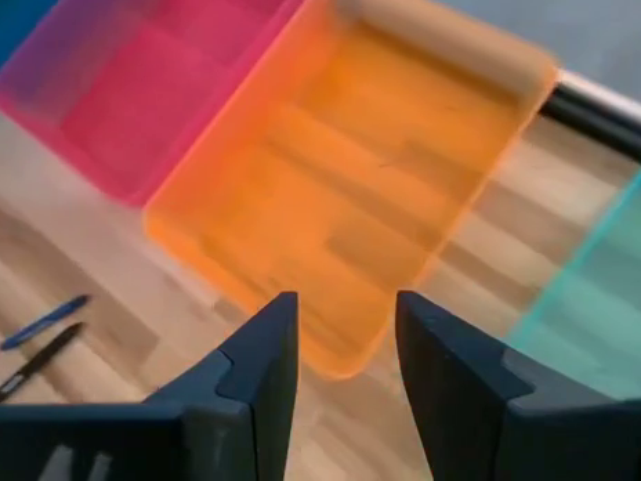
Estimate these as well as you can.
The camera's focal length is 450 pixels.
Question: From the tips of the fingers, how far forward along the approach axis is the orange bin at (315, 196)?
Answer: I'd say 26.2 centimetres.

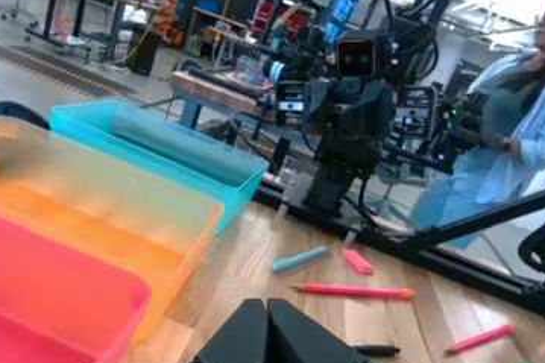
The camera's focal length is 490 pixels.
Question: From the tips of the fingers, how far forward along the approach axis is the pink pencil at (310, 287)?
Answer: I'd say 39.5 centimetres.

